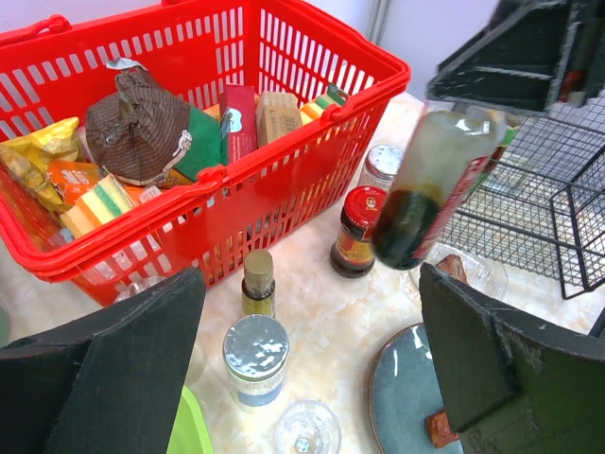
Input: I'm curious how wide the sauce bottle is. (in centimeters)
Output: around 6.0 cm
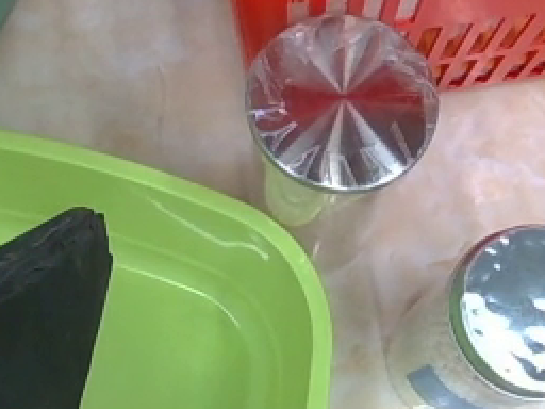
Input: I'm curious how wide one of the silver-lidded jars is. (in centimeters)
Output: around 6.7 cm
